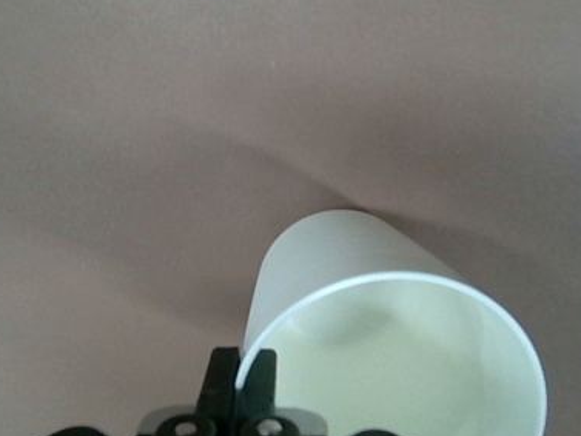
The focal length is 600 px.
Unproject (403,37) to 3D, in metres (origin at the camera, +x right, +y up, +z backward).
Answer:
(0.039, 0.063, -0.204)

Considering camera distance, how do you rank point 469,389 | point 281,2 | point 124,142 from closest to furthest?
point 469,389 → point 281,2 → point 124,142

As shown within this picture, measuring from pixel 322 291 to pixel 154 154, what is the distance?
0.115 metres

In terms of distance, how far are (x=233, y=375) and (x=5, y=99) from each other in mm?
147

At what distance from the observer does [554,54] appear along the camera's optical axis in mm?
202

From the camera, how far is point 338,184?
0.728ft

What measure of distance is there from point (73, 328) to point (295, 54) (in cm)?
14.5

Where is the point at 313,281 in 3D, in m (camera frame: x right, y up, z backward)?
(0.005, -0.015, -0.143)

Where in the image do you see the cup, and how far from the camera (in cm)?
(398, 342), 21.7 cm

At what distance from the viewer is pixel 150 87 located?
217 millimetres

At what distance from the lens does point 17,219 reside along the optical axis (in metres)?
0.238

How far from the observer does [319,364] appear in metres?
0.219

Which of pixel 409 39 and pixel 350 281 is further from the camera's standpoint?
pixel 409 39

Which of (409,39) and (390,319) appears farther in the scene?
(390,319)

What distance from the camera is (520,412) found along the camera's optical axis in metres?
0.154

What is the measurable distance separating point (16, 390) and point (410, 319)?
0.173 meters

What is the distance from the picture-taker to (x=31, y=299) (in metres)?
0.248

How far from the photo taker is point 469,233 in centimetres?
22.4
